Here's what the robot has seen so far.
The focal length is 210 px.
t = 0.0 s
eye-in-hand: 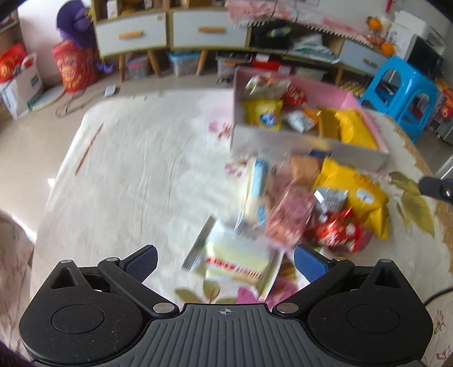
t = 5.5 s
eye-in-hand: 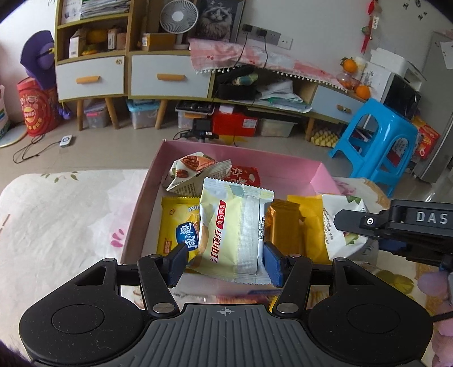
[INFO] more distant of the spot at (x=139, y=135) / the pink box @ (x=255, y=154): spot at (x=139, y=135)
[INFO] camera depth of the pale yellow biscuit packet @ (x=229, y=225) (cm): 15
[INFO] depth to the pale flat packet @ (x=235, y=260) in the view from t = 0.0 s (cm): 19
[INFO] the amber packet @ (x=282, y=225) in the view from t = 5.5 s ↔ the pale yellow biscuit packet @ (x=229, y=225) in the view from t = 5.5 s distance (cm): 10
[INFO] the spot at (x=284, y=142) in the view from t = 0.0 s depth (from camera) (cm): 26
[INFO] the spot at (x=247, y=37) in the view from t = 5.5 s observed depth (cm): 92
